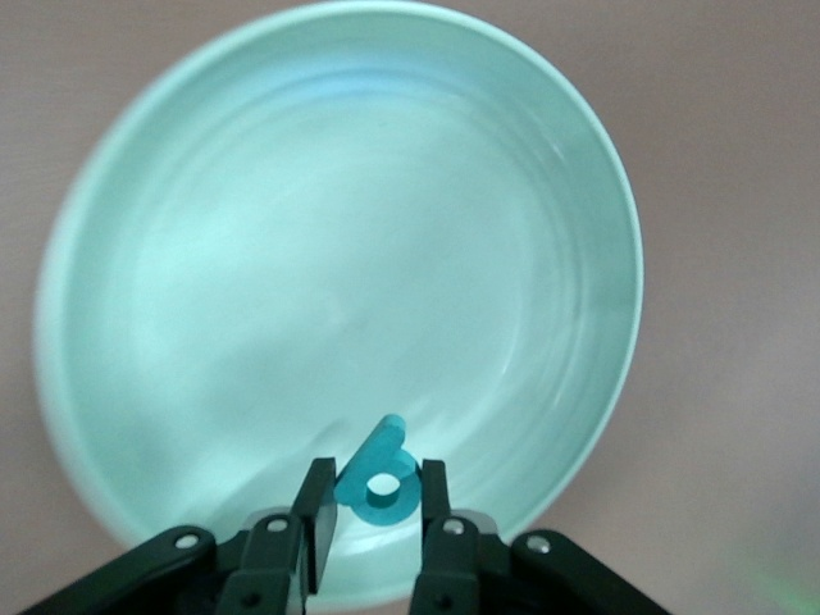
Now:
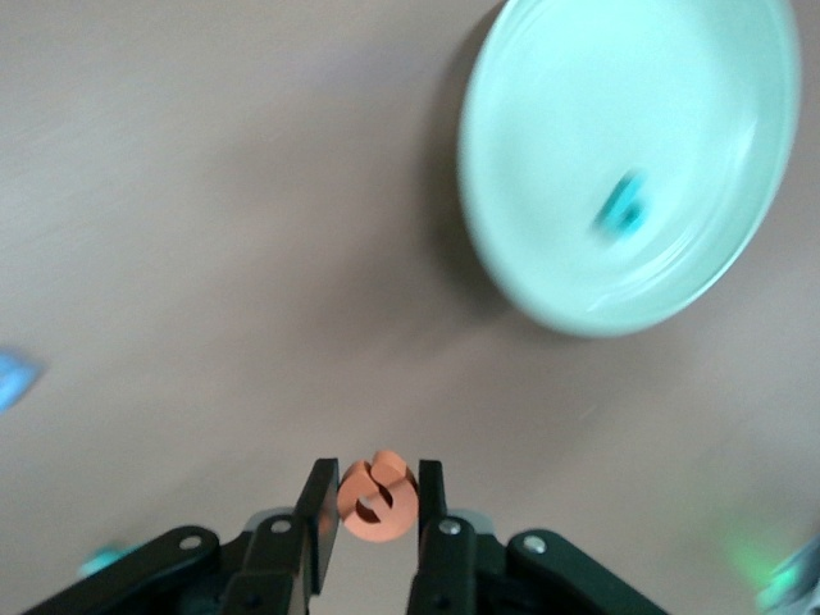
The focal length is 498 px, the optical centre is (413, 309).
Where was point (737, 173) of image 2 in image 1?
[580, 348]
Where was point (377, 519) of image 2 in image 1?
moved
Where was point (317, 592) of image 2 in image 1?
on the gripper
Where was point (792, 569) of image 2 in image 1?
out of view
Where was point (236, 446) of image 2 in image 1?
out of view
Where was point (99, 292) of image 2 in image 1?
out of view
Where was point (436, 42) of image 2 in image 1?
[40, 203]
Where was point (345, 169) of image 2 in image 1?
out of view
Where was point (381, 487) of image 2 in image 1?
moved
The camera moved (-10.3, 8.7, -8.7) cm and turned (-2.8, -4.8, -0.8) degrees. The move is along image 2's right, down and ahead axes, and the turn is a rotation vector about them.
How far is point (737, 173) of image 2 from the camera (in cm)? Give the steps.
Match in image 1: (580, 348)
Lens distortion: small
Without the rotation = (580, 348) rotated by (2.8, 4.8, 0.8) degrees = (627, 327)
Disparity in y = 327 − 173 = 154 px
Pixels from centre = 327 − 309 = 18 px
Depth = (focal length × move down − pixels from centre × move ahead) ÷ disparity = (498 × 8.7 − 18 × (-8.7)) ÷ 154 = (4332.6 − (-156.6)) ÷ 154 = 4489.2 ÷ 154 = 29.2 cm
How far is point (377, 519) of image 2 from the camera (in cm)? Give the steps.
Match in image 1: it moved, so can't triangulate
Depth ≈ 14.7 cm
